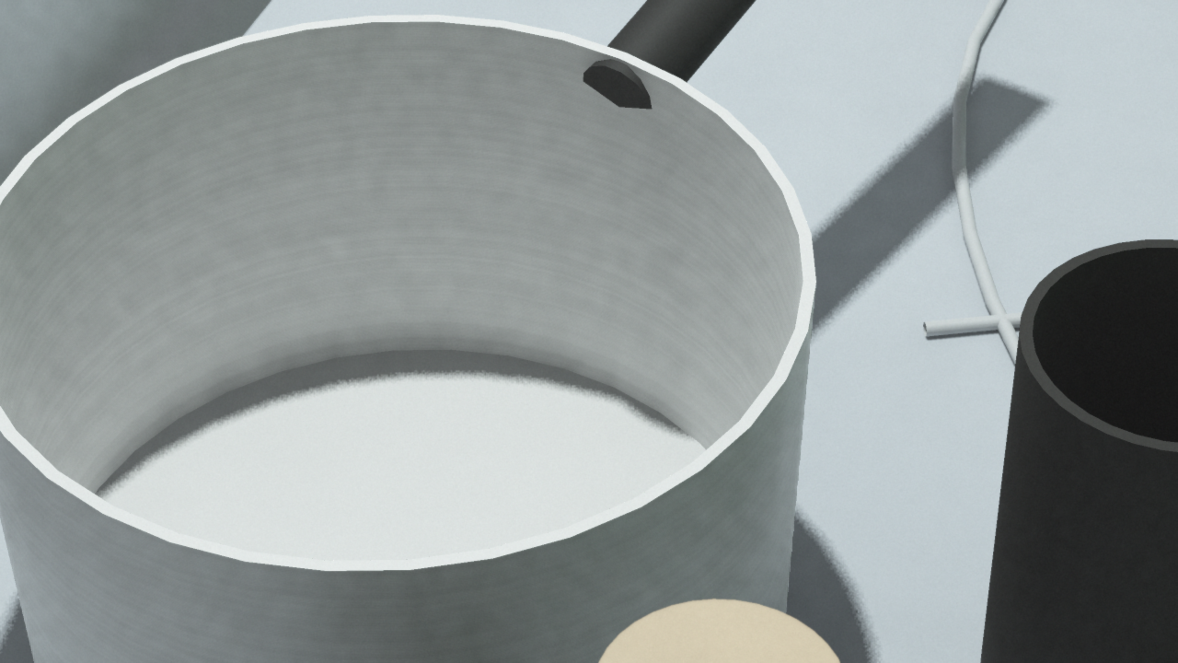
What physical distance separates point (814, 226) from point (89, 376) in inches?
9.03

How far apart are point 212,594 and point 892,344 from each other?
27.4 centimetres

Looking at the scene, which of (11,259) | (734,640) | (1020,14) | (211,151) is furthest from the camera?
(1020,14)

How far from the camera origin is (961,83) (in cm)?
92.7

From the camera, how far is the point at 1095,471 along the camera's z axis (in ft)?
2.161

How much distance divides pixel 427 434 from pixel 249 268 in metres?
0.066

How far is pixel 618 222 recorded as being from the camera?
785 mm

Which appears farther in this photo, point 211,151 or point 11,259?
point 211,151

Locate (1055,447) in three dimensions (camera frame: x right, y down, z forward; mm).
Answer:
(105, 26, 665)

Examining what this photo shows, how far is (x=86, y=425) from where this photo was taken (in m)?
0.780

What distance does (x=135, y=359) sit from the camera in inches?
31.09

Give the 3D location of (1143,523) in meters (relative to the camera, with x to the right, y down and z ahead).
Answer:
(0.124, 0.043, 0.662)

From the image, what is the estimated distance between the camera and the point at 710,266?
30.10 inches

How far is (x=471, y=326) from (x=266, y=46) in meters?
0.111

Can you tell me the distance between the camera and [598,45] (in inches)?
29.76

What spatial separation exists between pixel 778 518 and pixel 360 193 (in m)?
0.169

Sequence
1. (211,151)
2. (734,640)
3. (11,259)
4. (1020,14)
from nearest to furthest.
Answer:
(734,640)
(11,259)
(211,151)
(1020,14)

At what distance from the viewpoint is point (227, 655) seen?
2.111 feet

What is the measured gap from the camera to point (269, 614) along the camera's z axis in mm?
630

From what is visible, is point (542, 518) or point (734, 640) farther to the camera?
point (542, 518)

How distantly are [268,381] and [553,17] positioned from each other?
0.196 m

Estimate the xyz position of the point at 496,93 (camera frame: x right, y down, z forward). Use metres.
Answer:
(-0.024, -0.062, 0.776)

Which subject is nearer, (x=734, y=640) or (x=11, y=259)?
(x=734, y=640)
